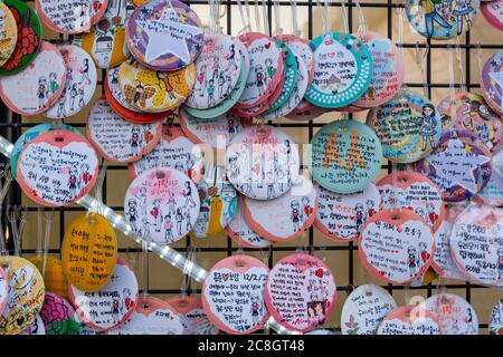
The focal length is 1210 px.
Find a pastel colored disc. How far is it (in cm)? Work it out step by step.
Position in the image: (57, 167)
Opposite edges: (18, 182), (95, 154)
Span in pixels = sqrt((95 - 18)^2 + (182 - 154)^2) = 82 px
Actual span ≈ 8.5 cm
Distance = focal length * actual span / span in pixels = 1210 * 8.5 / 82 = 125.4 cm
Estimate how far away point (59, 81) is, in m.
1.253
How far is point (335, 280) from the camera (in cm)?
132.2
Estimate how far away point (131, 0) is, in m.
1.277
